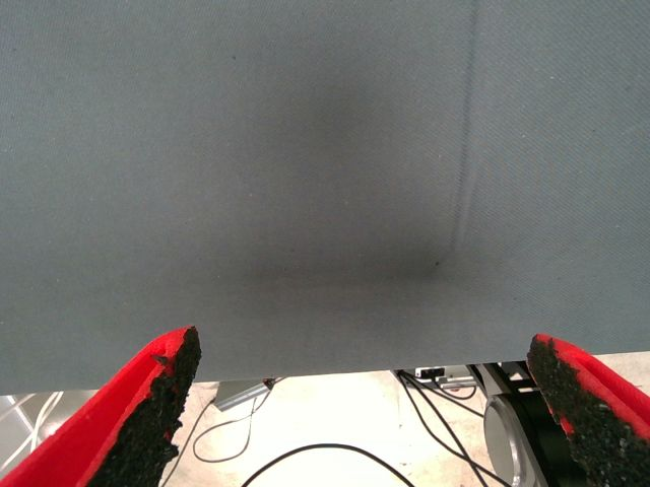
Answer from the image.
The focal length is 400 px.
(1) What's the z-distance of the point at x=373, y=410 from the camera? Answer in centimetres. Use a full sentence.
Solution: The point at x=373, y=410 appears at a camera distance of 155.6 cm.
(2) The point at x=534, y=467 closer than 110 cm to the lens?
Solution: Yes
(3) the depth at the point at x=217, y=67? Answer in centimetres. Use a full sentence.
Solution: Along the camera's viewing axis, the point at x=217, y=67 is 14.0 cm out.
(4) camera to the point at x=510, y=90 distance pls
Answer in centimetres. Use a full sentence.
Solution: The point at x=510, y=90 lies at roughly 14.6 cm from the camera.
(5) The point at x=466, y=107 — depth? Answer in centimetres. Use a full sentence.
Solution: In this image, the depth of the point at x=466, y=107 is roughly 14.9 cm.
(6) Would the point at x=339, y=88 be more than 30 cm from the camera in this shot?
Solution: No
